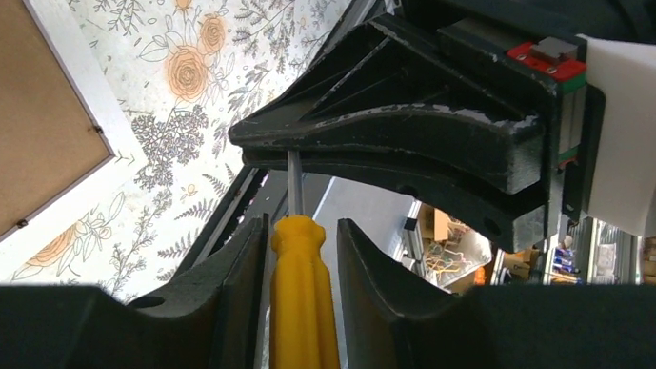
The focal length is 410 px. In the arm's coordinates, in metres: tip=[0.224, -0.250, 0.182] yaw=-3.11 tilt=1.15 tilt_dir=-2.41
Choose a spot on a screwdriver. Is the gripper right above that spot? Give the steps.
Screwdriver: pixel (303, 352)
Where the gripper would land: (67, 170)
Error right in the picture: about -0.050 m (measured in the arm's xy plane; from this camera angle, the point appears right of the landing spot)
Error up in the picture: about -0.009 m
Picture right, in the arm's axes = (cos(yaw), sin(yaw)) = (cos(-3.11), sin(-3.11)) = (-1.000, -0.032)
Picture up, in the arm's axes = (-sin(yaw), cos(yaw)) = (0.032, -1.000)
Move = error right * picture right + error up * picture up = -0.050 * (-1.000, -0.032) + (-0.009) * (0.032, -1.000) = (0.050, 0.011) m
New position = tip + move = (0.224, -0.250) + (0.050, 0.011) = (0.274, -0.239) m
Distance to move = sqrt(0.050^2 + 0.011^2) = 0.051 m
Lined up (within 0.02 m)? 0.051 >= 0.02, so no
